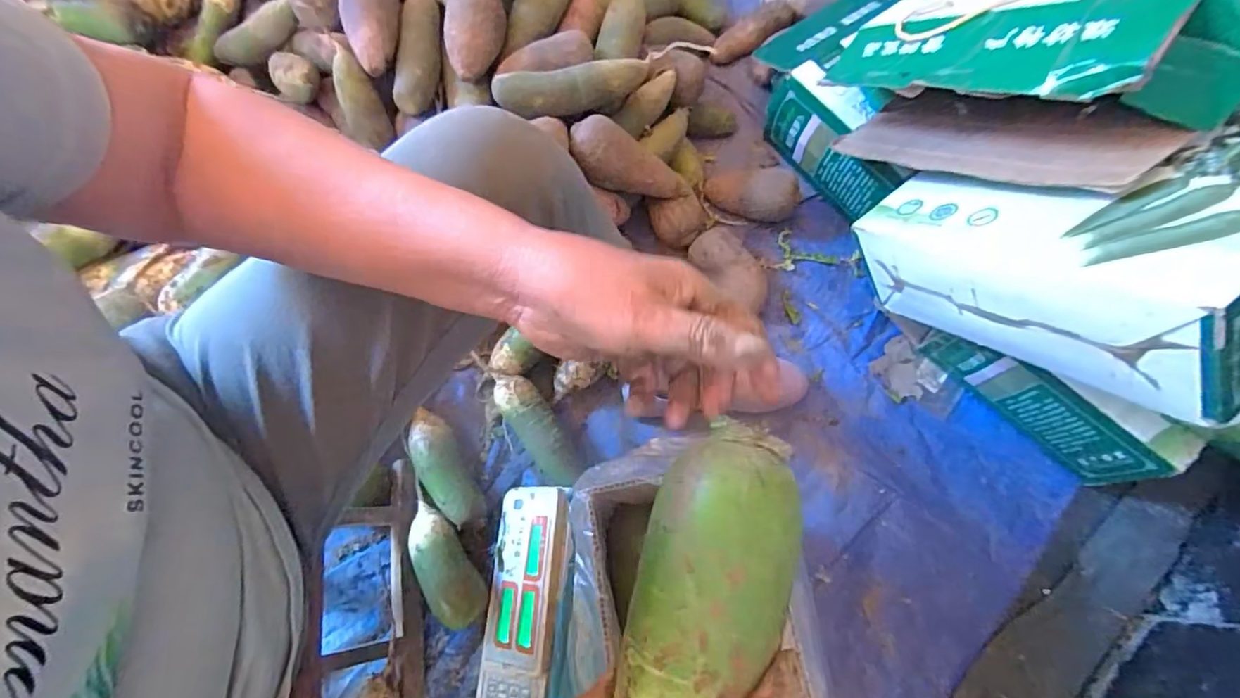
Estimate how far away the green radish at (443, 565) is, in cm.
64.5
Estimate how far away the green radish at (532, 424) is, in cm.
69.7
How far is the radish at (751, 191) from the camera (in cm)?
82.6
